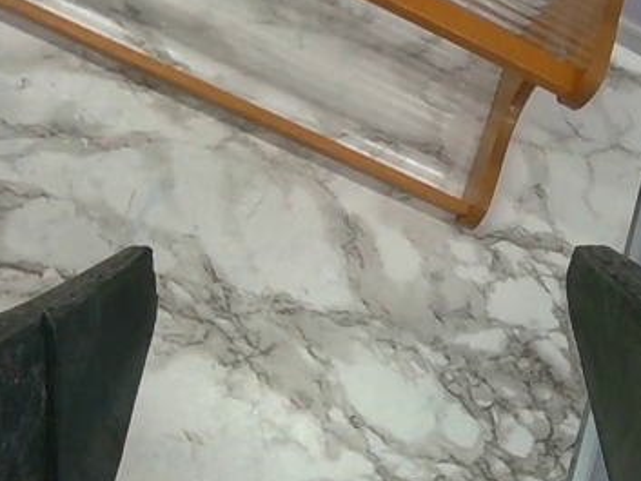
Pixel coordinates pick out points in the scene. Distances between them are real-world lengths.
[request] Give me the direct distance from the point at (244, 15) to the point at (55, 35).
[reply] Approximately 13.5 centimeters.
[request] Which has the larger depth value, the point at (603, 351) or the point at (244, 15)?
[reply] The point at (244, 15).
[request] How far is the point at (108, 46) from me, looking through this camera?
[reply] Approximately 50.3 centimeters.
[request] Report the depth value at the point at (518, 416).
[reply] Approximately 50.9 centimeters.
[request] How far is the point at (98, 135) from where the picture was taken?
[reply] Approximately 49.9 centimeters.
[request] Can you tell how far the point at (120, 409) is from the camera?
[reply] Approximately 13.4 centimeters.
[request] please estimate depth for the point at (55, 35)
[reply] Approximately 51.0 centimeters.
